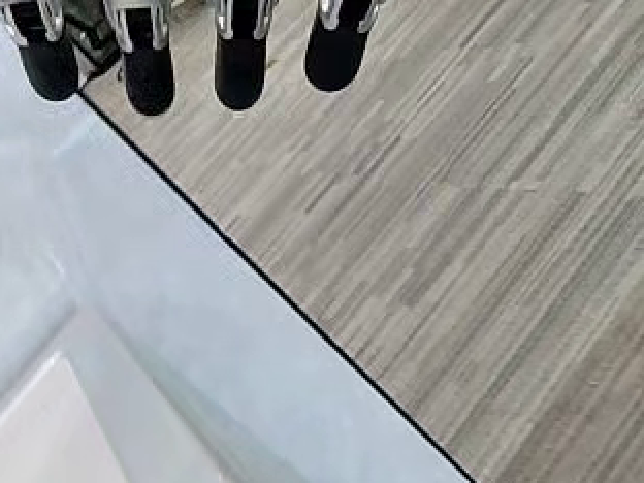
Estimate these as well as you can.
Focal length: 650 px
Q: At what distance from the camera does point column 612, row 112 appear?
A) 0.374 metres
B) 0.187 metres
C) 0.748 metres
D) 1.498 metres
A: D)
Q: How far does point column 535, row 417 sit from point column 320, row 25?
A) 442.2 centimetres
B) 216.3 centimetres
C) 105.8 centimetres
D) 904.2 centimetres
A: C)
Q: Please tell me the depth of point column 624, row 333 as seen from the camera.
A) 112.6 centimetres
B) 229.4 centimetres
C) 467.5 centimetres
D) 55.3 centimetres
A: A)
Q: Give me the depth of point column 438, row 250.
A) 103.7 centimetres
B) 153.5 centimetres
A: B)
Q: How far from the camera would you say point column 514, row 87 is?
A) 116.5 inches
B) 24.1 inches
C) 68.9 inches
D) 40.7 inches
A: C)
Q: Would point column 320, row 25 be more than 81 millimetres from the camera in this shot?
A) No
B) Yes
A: B)
